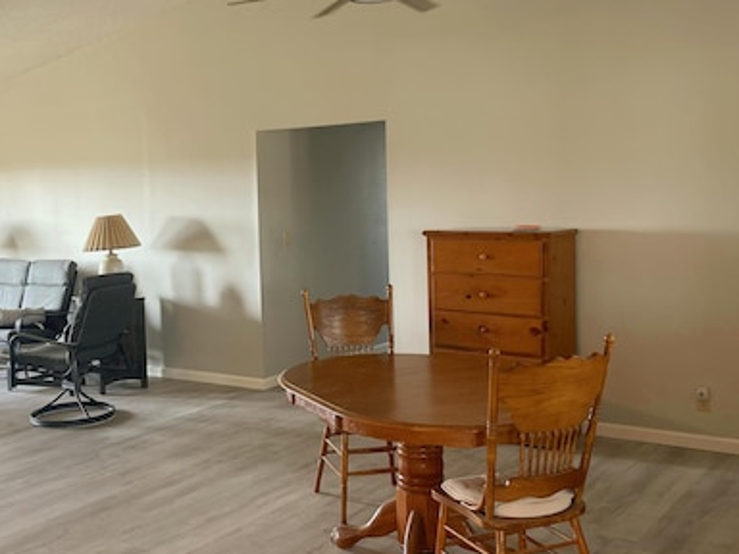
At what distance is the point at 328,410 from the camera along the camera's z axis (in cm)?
323

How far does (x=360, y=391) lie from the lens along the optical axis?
3.41 metres

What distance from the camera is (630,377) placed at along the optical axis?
5.32 metres

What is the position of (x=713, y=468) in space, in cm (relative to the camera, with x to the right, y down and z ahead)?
(177, 99, 482)

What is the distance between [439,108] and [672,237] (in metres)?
1.65

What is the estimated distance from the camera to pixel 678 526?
401 cm

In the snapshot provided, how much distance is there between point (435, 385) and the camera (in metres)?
3.48

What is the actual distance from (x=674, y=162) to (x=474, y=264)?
1.24m

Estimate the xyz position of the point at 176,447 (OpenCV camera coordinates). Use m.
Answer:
(-1.16, 1.02, 5.15)

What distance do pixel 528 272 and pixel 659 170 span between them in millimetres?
950

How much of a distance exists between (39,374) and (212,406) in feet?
6.46

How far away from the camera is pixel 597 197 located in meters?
5.31

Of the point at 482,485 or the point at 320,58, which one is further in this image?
the point at 320,58

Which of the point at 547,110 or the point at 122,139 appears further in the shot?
the point at 122,139

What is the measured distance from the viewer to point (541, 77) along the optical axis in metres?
5.39

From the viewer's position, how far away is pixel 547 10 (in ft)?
17.5

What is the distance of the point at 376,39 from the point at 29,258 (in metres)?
3.99

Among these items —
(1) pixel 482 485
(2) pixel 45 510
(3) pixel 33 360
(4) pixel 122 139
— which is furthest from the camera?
(4) pixel 122 139

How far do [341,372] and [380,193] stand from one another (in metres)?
4.44

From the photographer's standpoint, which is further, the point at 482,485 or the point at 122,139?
the point at 122,139

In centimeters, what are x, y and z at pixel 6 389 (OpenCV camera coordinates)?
(-291, 91, 676)

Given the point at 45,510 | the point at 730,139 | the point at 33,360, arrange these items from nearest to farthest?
1. the point at 45,510
2. the point at 730,139
3. the point at 33,360

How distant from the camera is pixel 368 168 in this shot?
25.5ft
